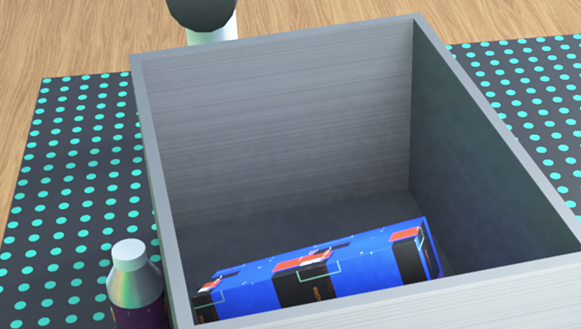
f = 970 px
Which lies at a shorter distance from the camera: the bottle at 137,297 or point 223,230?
The bottle at 137,297

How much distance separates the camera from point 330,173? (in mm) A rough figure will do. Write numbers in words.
One thousand seventy-three millimetres

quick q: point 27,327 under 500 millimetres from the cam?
Nope

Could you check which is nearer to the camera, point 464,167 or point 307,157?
Point 464,167

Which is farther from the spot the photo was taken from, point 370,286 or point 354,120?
Point 354,120

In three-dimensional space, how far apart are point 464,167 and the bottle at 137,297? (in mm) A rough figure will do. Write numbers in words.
Three hundred twenty-four millimetres

